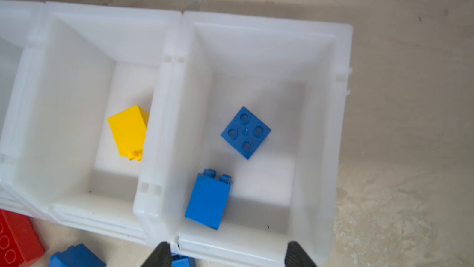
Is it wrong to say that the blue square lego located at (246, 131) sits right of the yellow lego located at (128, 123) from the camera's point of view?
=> no
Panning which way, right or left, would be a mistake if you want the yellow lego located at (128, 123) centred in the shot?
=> right
